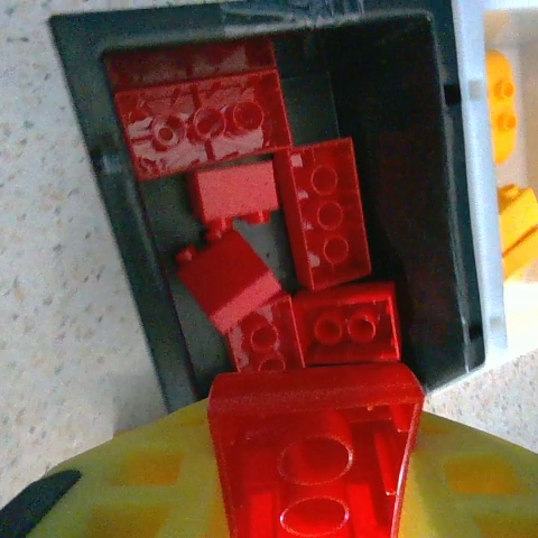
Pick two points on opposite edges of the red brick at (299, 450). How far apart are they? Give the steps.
Physical span ≈ 3.0 cm
Endpoints: (214, 450), (411, 450)
Span in pixels = 411 − 214 = 197 px
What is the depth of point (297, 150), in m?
0.19
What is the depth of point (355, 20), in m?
0.13
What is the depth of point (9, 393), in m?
0.18
